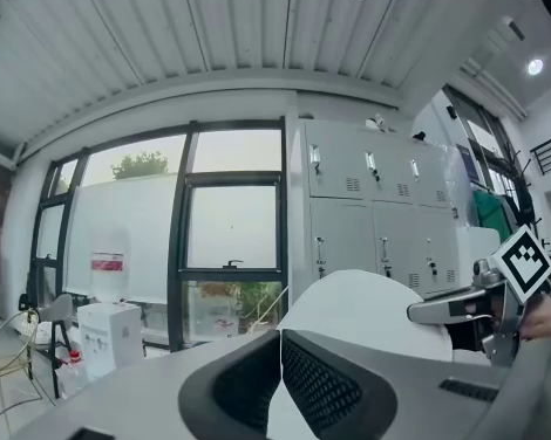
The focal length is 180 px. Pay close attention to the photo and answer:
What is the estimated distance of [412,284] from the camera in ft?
2.247

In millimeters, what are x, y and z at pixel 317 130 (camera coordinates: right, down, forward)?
(214, -474, 885)

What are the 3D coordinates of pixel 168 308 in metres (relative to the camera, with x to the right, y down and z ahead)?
(-0.911, 0.721, 1.248)

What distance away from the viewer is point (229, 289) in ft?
4.708

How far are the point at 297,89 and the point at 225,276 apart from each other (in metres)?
1.877

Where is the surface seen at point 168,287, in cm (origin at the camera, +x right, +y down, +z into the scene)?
(-90.6, 54.4, 129.2)

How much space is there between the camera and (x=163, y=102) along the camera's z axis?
151.9 centimetres

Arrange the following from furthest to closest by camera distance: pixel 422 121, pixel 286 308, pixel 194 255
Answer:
pixel 422 121
pixel 194 255
pixel 286 308

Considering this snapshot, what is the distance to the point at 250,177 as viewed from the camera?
1593 millimetres

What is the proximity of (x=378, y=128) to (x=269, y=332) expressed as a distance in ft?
4.015

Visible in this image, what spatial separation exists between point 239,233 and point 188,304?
806mm

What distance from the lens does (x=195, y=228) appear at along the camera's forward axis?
150.8 centimetres

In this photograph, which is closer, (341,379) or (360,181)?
(341,379)

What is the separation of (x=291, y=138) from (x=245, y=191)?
2.077ft

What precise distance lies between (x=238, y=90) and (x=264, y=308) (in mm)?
2057

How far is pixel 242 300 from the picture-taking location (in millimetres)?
1418

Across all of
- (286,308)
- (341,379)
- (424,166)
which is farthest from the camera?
(286,308)

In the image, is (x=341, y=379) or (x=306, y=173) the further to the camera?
(x=306, y=173)

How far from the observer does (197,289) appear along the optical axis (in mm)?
1424

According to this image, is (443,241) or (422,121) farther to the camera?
(422,121)

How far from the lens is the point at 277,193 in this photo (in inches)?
62.07

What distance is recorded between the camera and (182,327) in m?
1.319

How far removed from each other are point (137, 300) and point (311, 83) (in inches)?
103.73
